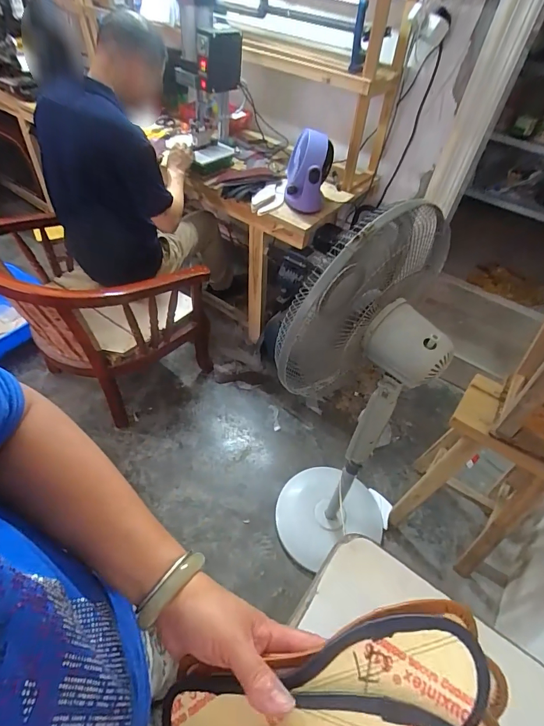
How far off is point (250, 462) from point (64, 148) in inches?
52.49

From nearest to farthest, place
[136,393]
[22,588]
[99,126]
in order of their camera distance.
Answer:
1. [22,588]
2. [99,126]
3. [136,393]

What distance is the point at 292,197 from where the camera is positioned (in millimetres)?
1484

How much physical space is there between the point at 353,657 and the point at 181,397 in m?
1.579

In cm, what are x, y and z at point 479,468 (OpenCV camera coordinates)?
(81.1, 41.1, 149.9)

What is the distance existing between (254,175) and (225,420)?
3.396 feet

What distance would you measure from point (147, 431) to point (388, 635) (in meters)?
1.478

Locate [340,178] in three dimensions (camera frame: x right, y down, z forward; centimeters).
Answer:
(30.0, -80.8, 168.1)

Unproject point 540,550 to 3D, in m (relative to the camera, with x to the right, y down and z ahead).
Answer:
(0.856, 0.600, 1.225)

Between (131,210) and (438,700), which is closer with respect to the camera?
(438,700)

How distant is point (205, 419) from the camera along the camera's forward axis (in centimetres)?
168.3

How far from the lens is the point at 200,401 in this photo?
68.40 inches

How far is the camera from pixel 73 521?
318 mm

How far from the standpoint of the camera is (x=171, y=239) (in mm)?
1549

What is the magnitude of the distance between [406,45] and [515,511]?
5.257ft

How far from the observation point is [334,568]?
1.819ft

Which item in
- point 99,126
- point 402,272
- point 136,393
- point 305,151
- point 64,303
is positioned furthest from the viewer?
point 136,393

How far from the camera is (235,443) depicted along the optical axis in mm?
1609

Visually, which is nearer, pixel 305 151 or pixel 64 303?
pixel 64 303

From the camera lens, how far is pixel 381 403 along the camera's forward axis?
0.833m

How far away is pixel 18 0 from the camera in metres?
1.727

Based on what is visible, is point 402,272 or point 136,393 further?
point 136,393

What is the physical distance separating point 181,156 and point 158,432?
3.605 feet
